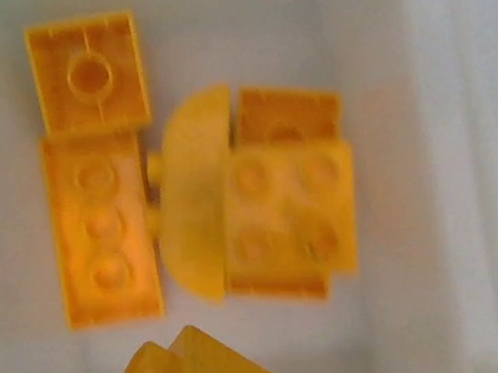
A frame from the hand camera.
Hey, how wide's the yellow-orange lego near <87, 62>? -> Around 3.1 cm, I'd say.
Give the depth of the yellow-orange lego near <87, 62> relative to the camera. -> 16.6 cm from the camera.
